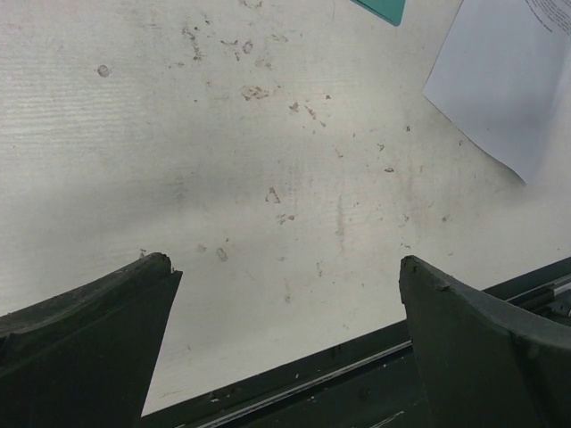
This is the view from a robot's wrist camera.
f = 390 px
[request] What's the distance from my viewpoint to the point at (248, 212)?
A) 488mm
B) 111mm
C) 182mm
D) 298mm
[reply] D
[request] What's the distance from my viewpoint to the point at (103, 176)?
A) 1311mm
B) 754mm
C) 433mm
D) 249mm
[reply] D
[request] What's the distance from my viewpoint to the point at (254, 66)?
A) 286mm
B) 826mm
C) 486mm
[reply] A
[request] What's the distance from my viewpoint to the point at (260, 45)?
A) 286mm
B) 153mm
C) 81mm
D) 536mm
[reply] A
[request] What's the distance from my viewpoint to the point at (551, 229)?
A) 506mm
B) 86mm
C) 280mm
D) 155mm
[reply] A
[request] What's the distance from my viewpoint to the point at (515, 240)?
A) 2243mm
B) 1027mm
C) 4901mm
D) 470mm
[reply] D
